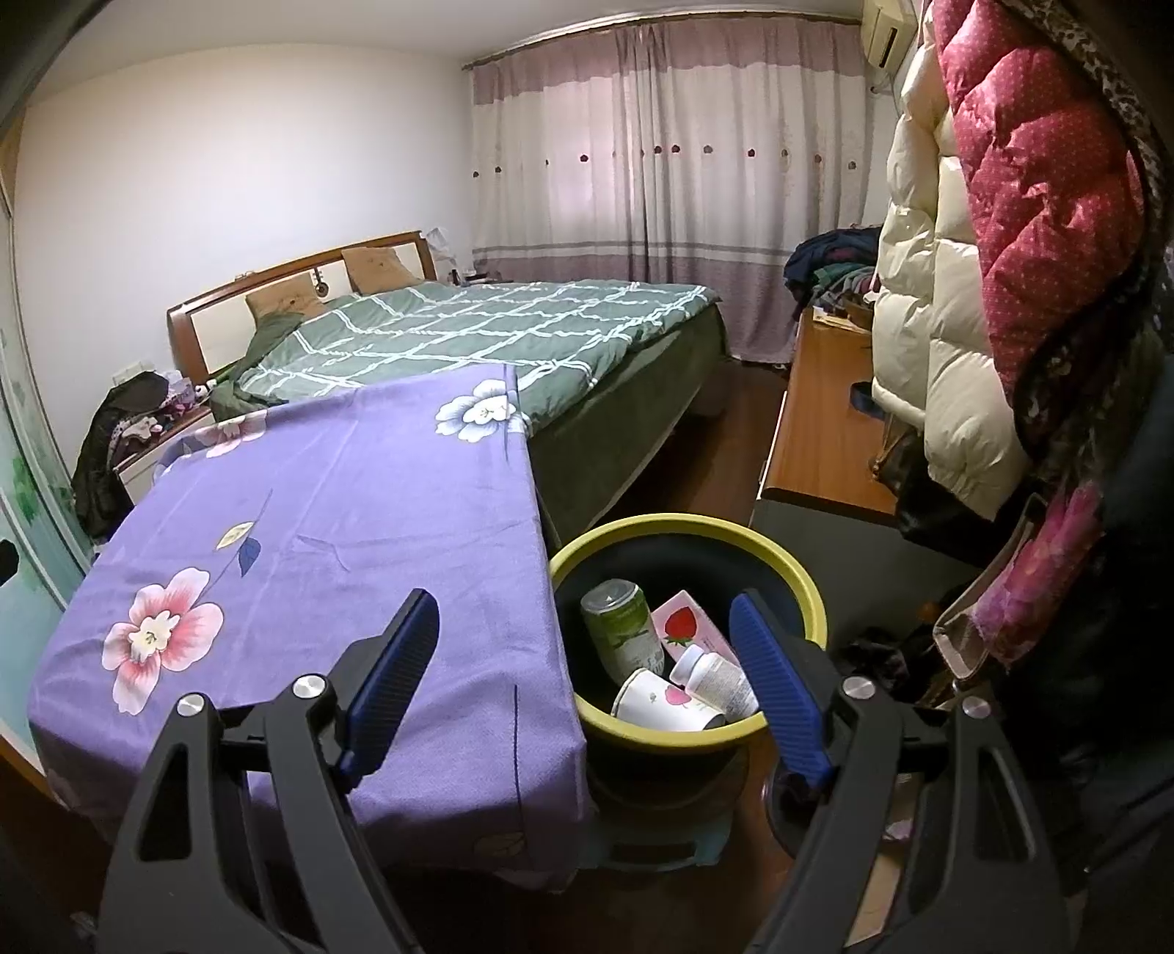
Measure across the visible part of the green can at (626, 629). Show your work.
Physical size ~ 5.8 cm
Endpoints: (592, 642), (652, 621)
Apparent size = sqrt((652 - 592)**2 + (642 - 621)**2) = 64 px
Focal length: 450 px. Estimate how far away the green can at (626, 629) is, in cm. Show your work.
Distance = focal length * physical size / apparent size = 450 * 5.8 / 64 = 40.8 cm
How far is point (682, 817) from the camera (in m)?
0.497
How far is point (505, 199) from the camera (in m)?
3.043
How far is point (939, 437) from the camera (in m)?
0.292
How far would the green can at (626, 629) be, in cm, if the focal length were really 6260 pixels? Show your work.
Distance = focal length * physical size / apparent size = 6260 * 5.8 / 64 = 567.3 cm
